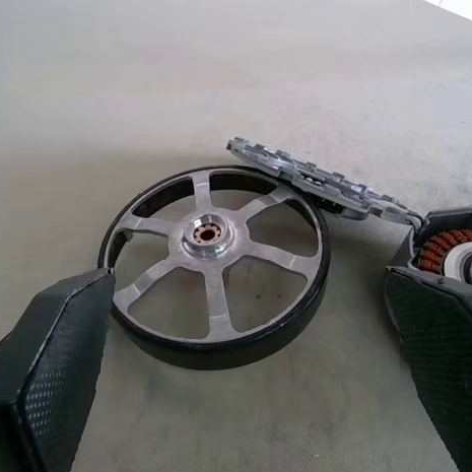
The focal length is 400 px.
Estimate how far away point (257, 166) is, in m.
0.161
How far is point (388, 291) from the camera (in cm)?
10.1
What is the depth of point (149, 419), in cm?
12.0
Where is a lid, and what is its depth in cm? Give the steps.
Pixel: (357, 200)
Edges: (228, 143), (403, 223)
Apparent span = √((403 − 228)² + (223 − 143)²) = 192 px
Real span ≈ 8.0 cm
Depth = focal length × real span / apparent span = 400 × 8.0 / 192 = 16.7 cm
